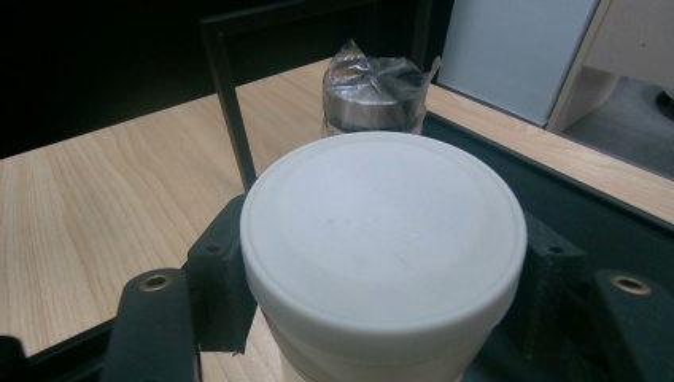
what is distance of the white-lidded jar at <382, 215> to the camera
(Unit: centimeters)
The white-lidded jar at <382, 215> sits about 7.4 centimeters away.
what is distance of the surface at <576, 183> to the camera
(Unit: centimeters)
The surface at <576, 183> sits about 27.7 centimeters away.
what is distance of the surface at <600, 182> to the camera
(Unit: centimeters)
The surface at <600, 182> sits about 28.1 centimeters away.
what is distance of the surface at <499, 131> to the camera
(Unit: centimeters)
The surface at <499, 131> sits about 34.6 centimeters away.
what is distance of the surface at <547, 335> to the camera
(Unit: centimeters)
The surface at <547, 335> sits about 7.3 centimeters away.
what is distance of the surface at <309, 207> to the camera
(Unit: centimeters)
The surface at <309, 207> sits about 7.6 centimeters away.
